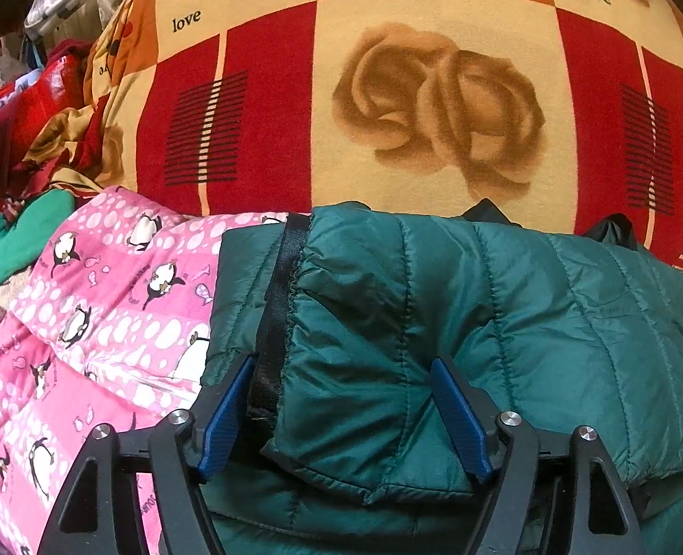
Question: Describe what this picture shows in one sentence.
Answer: A two-fingered black gripper with blue pads is positioned over a folded dark green quilted item, which lies on pink penguin-print fabric in front of a red and yellow cloth with a large brown rose design.

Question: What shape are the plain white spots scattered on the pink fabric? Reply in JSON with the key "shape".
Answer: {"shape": "oval"}

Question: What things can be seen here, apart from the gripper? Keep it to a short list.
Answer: folded green quilted item, pink patterned fabric, red and yellow patterned fabric, pile of cloth items

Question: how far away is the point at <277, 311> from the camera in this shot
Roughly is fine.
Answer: I'd say 4 inches.

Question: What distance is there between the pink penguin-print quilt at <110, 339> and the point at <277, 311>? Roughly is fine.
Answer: That's roughly 7 inches.

